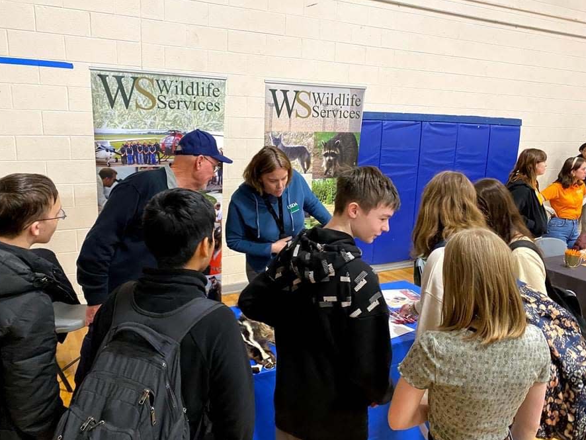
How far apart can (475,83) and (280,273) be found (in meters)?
5.03

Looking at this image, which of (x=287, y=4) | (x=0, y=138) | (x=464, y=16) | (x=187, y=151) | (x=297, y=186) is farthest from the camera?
(x=464, y=16)

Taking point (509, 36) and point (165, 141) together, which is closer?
point (165, 141)

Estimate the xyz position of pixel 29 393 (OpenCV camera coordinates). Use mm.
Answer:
(-762, 501, 1302)

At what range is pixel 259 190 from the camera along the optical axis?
7.89ft

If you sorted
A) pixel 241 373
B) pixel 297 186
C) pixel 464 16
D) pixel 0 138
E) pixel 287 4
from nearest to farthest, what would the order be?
pixel 241 373
pixel 297 186
pixel 0 138
pixel 287 4
pixel 464 16

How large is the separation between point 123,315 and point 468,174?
17.5 feet

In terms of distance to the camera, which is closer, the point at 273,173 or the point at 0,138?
the point at 273,173

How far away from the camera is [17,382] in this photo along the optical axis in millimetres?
1286

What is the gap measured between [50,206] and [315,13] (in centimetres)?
358

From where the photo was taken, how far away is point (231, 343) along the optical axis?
1.06m

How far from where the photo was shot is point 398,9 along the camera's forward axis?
4812 mm

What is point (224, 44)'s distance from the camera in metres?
4.01

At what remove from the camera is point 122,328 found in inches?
39.6

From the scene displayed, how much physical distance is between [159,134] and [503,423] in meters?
3.27

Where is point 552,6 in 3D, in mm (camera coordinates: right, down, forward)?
(3360, -2764, 5826)

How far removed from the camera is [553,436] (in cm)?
159

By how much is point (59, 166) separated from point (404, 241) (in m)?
3.78

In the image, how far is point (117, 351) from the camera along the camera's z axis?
101cm

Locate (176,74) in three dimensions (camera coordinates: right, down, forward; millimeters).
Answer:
(-954, -1196, 3723)

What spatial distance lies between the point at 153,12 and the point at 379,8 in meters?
2.32

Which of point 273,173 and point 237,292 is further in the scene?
point 237,292

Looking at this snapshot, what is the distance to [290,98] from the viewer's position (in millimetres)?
4393
